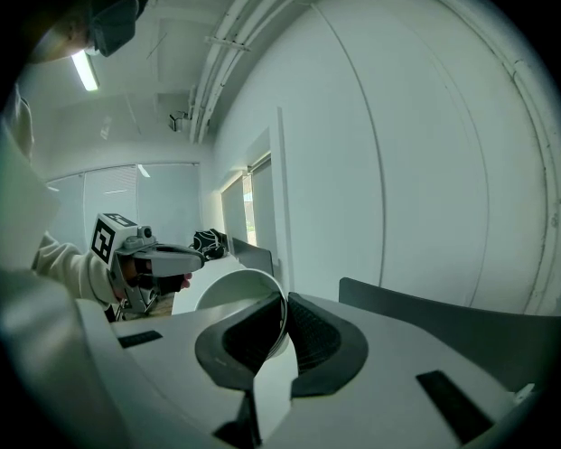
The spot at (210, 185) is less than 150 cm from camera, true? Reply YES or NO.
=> NO
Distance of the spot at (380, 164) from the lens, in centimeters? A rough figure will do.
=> 34 cm
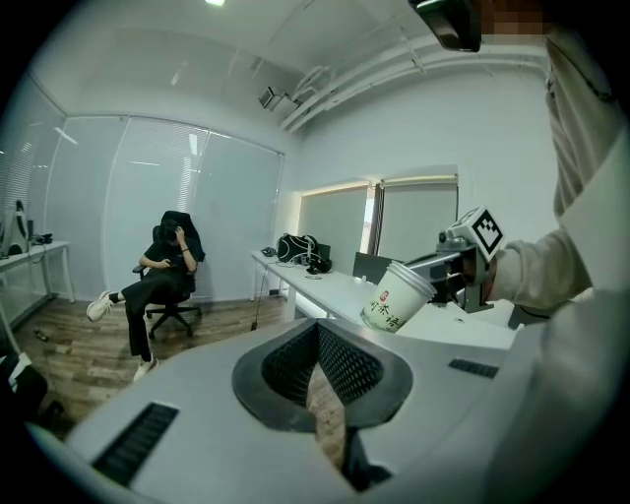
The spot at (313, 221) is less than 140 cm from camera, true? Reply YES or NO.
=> NO
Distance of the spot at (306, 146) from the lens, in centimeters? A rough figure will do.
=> 217 cm
